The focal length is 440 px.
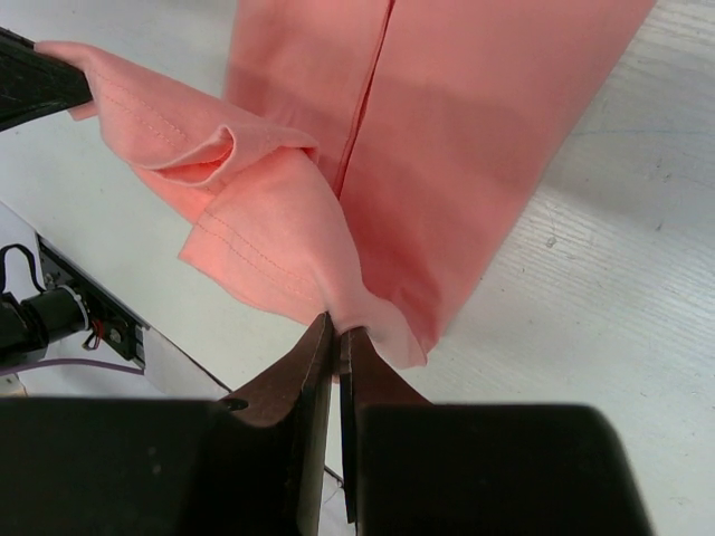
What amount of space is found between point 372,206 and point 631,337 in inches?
6.17

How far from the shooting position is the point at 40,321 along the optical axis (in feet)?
1.678

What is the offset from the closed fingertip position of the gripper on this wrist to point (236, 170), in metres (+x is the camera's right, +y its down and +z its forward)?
(-0.040, -0.056, 0.016)

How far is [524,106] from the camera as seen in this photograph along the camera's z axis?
0.676 feet

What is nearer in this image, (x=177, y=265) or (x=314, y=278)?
(x=314, y=278)

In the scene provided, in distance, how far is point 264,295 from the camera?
164 mm

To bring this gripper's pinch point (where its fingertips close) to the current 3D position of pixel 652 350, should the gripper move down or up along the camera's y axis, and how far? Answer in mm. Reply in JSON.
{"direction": "down", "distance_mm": 21}

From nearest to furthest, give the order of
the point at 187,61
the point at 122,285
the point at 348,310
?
1. the point at 348,310
2. the point at 187,61
3. the point at 122,285

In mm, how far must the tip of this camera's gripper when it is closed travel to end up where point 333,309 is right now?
16

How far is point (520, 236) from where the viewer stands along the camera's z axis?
0.232m

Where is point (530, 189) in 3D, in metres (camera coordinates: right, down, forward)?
(0.087, -0.043, 0.219)

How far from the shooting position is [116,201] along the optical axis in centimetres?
44.4

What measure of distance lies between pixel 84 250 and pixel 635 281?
22.15 inches

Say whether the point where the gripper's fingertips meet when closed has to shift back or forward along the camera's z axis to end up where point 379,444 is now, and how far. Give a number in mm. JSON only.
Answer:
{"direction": "back", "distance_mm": 116}

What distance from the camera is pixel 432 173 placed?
24.0cm

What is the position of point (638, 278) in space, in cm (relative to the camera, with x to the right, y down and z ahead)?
(13.5, 0.2, 20.8)

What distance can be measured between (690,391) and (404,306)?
154 mm

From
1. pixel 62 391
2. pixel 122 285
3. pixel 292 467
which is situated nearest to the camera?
pixel 292 467

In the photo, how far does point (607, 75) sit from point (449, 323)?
0.155 metres

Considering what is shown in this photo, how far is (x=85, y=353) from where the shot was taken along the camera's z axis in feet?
2.136

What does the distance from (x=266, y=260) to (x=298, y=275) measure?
17 mm

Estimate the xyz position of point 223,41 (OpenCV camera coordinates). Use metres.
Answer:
(-0.091, -0.158, 0.294)

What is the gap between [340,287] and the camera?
0.139 m

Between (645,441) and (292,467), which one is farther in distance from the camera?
(645,441)

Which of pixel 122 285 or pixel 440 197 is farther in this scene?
pixel 122 285

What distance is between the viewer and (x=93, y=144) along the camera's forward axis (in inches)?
16.94

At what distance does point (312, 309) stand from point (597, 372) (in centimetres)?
17.4
